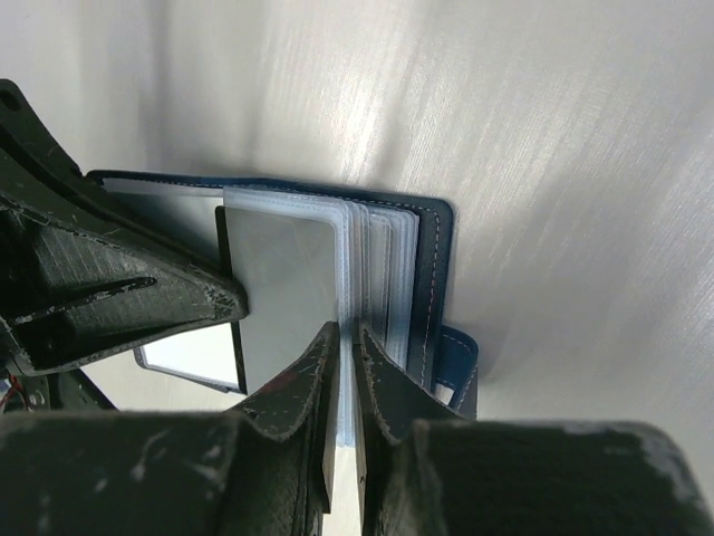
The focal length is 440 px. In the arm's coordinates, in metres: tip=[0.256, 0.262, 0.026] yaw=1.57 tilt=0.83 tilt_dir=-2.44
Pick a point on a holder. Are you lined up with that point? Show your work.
Holder: at (433, 279)
Spot straight below the gripper: (346, 331)
Offset right in the picture ≈ 0.026 m
Offset up in the picture ≈ 0.020 m
Picture right, in the arm's axes = (cos(yaw), sin(yaw)) = (cos(1.57), sin(1.57)) = (0.001, 1.000)
Picture up, in the arm's axes = (-sin(yaw), cos(yaw)) = (-1.000, 0.001)
Move = offset right × picture right + offset up × picture up = 0.026 × (0.001, 1.000) + 0.020 × (-1.000, 0.001) = (-0.020, 0.026) m
Target = tip + move = (0.256, 0.262) + (-0.020, 0.026) = (0.236, 0.288) m
Distance to move = √((-0.020)² + 0.026²) = 0.033 m
Lined up (within 0.02 m)? 0.033 ≥ 0.02, so no
